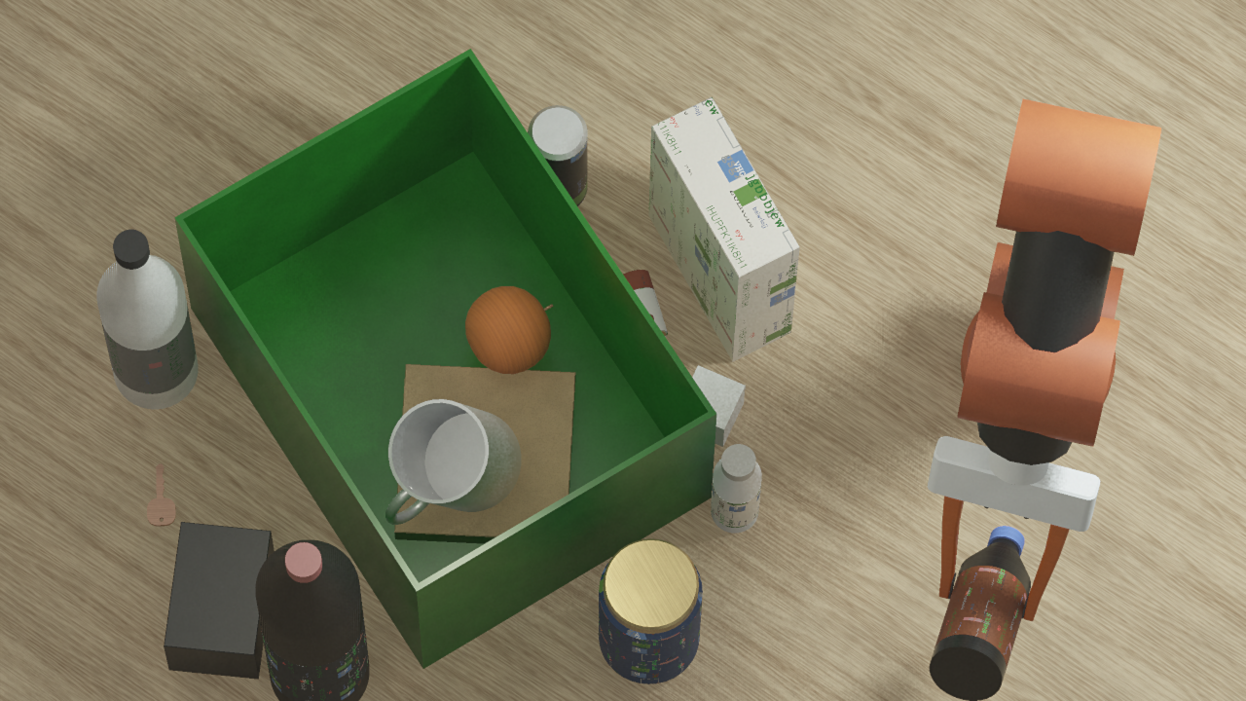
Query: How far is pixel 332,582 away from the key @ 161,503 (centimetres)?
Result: 35
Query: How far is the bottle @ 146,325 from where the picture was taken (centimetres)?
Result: 485
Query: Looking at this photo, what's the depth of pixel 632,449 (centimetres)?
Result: 501
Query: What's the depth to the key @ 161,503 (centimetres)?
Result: 499
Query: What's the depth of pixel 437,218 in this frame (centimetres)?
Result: 509
